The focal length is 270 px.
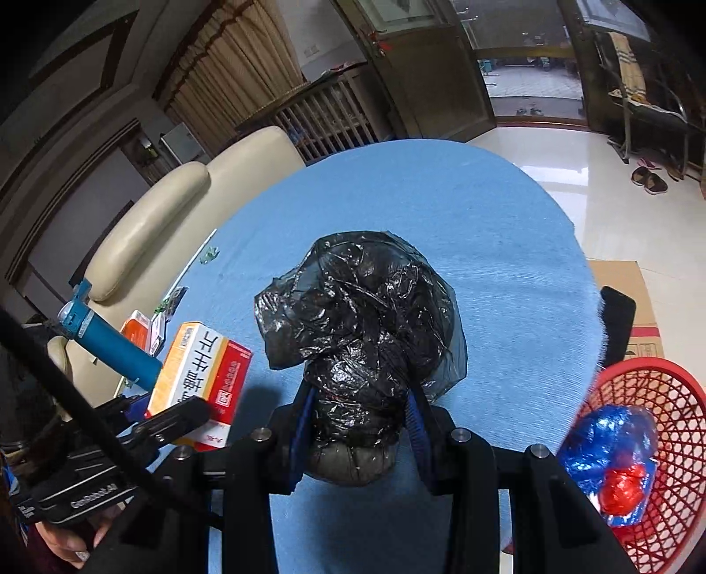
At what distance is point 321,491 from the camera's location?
171 mm

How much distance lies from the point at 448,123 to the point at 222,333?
6.743 ft

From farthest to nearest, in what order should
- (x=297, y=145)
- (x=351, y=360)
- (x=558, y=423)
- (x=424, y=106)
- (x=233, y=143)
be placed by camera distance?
(x=233, y=143) → (x=297, y=145) → (x=424, y=106) → (x=558, y=423) → (x=351, y=360)

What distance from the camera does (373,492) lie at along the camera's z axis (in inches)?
6.17

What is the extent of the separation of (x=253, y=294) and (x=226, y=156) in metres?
0.696

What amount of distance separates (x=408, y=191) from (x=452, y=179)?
2.63 inches

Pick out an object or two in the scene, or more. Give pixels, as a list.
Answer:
- red basket (656, 409)
- blue tube (110, 342)

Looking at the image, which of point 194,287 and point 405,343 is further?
point 194,287

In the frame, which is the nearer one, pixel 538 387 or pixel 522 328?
pixel 538 387

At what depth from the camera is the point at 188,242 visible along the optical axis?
687 mm

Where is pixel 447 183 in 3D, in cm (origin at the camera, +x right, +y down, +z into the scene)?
(12.8, -18.1, 33.8)

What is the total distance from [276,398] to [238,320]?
6.21 inches

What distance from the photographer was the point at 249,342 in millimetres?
313

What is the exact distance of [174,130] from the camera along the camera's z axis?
281.2cm

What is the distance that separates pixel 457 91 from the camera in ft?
4.641

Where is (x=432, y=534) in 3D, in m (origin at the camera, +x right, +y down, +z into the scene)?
(0.048, 0.140, 0.122)

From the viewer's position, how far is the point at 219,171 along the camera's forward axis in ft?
2.363

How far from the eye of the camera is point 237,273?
449 mm
